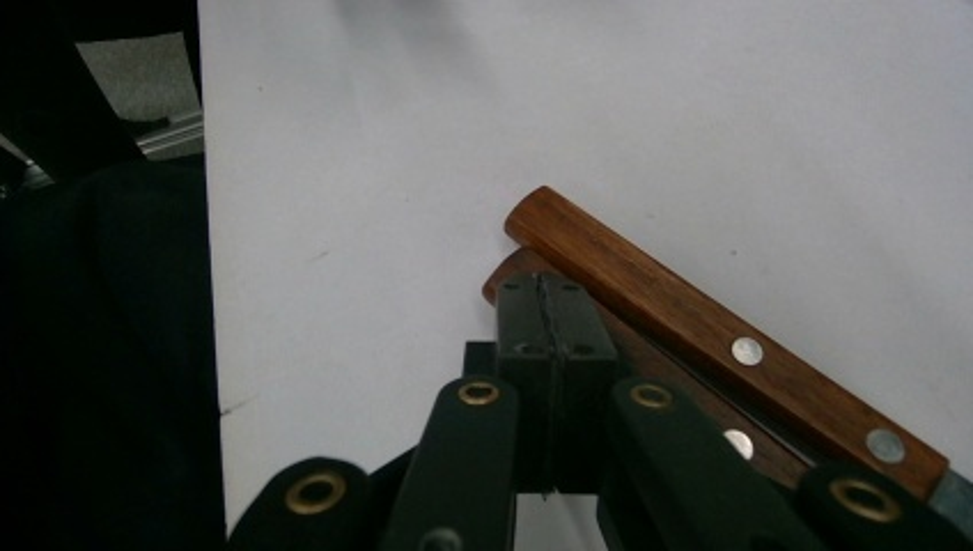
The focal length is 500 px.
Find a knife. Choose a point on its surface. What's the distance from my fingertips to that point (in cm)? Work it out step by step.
Where the fingertips would meet: pixel (525, 304), depth ≈ 11.2 cm
Knife: pixel (742, 361), depth ≈ 9.8 cm
Ahead = object depth - fingertip depth = 9.8 - 11.2 = -1.4 cm
Right of the fingertips ≈ 4.2 cm
Down from the fingertips ≈ 1.0 cm
Total distance = √(ahead² + right² + down²) = √((-1.4)² + 4.2² + 1.0²) = 4.5 cm
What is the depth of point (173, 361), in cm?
21.5
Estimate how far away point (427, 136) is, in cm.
15.2
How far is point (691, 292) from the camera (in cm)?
10.7
